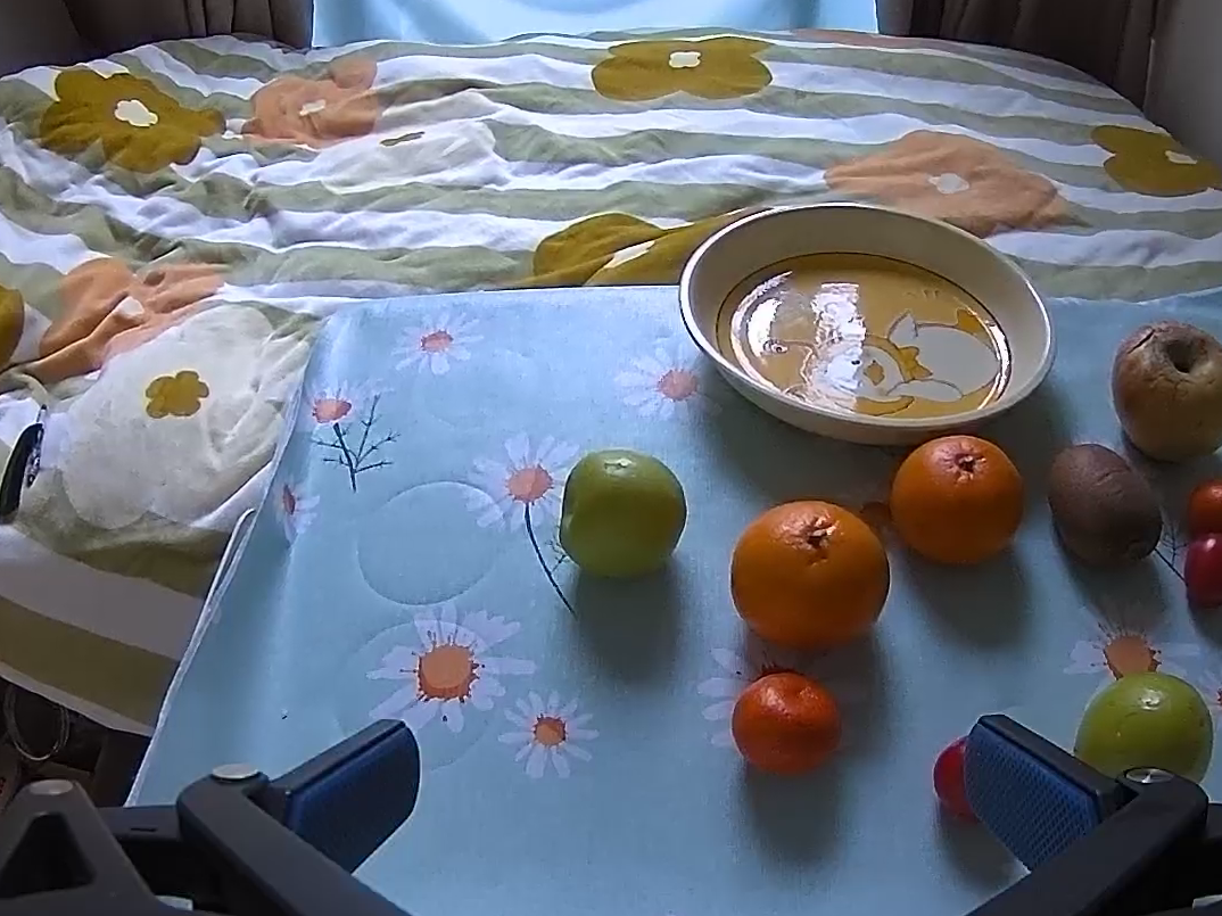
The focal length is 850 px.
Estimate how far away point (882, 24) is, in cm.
142.1
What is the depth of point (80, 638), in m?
0.65
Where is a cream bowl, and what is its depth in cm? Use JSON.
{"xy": [776, 236], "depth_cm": 48.4}
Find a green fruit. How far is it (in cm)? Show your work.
Position in the image: (625, 502)
Edge pixels: (622, 450), (622, 576)
Span in the image = 576 - 450 = 126 px
Physical span ≈ 5.1 cm
Depth = focal length × physical span / span in the image = 850 × 5.1 / 126 = 34.4 cm
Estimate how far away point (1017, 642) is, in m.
0.34
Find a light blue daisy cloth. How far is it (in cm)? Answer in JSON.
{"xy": [593, 816], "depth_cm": 29.2}
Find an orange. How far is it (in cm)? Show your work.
Position in the image: (954, 502)
Edge pixels: (956, 435), (956, 563)
Span in the image = 563 - 435 = 128 px
Physical span ≈ 5.5 cm
Depth = focal length × physical span / span in the image = 850 × 5.5 / 128 = 36.5 cm
